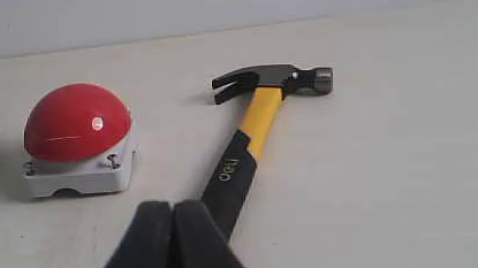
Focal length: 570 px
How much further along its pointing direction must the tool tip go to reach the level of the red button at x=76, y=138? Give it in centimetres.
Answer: about 30.7 cm
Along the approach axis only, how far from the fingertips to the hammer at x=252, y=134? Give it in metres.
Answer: about 0.318 m
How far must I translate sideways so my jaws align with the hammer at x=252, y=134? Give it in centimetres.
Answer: right by 7.2 cm
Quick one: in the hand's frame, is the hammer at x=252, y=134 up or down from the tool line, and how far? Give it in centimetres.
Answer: down by 12.4 cm
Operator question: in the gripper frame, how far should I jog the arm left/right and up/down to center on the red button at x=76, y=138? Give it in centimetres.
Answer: left by 7.0 cm, down by 12.2 cm
